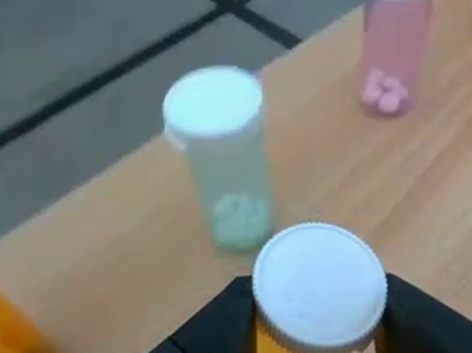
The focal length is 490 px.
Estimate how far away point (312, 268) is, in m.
0.096
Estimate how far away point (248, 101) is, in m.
0.129
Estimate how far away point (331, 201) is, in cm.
18.4
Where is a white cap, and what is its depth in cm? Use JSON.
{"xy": [317, 274], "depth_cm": 9.5}
